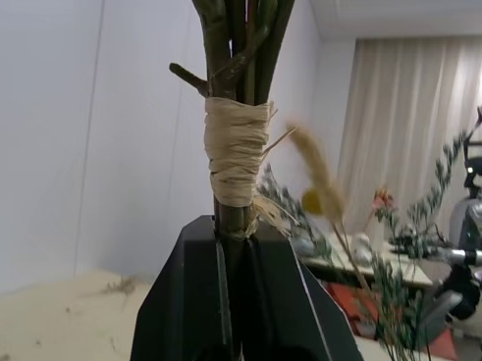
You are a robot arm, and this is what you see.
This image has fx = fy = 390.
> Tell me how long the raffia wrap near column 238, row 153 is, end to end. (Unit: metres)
close to 0.02 m
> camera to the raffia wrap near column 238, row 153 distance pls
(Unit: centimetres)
8 cm, roughly.
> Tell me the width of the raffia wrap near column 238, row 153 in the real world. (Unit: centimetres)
Somewhere near 1 cm.
